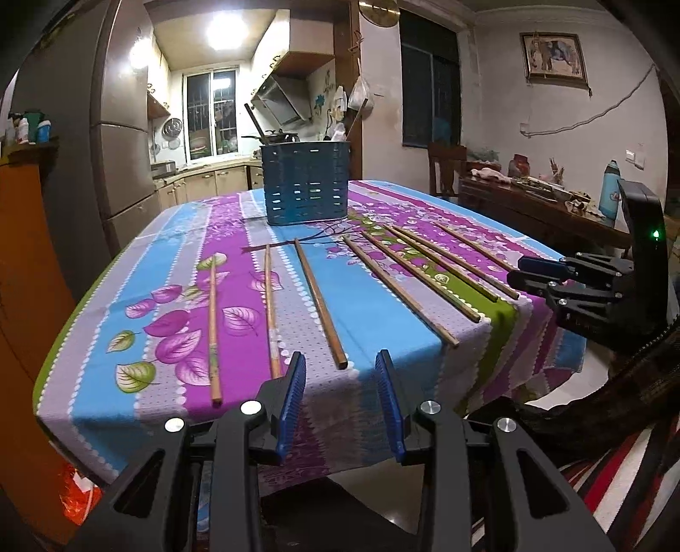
the holder at pixel (307, 183) depth: 407mm
